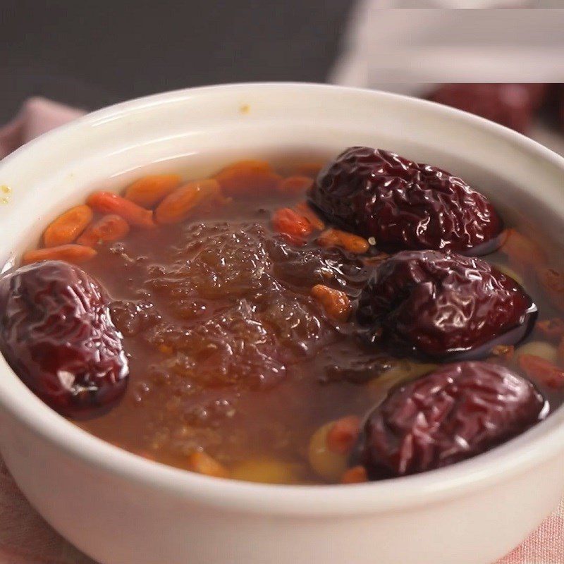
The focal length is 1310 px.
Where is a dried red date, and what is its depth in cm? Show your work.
Pixel: (404, 203)
Edge pixels: (316, 179), (500, 230)
Apparent size = sqrt((500 - 316)^2 + (230 - 179)^2) = 191 px
Real size ≈ 3.8 cm
Depth = focal length * real size / apparent size = 1310 * 3.8 / 191 = 26.1 cm
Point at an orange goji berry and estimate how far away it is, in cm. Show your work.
Pixel: (60, 254)
Edge pixels: (22, 256), (95, 252)
Apparent size = sqrt((95 - 22)^2 + (256 - 252)^2) = 73 px
Real size ≈ 1.4 cm
Depth = focal length * real size / apparent size = 1310 * 1.4 / 73 = 25.1 cm
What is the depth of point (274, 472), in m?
0.22
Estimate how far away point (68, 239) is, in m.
0.26
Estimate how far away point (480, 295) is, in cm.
23.6
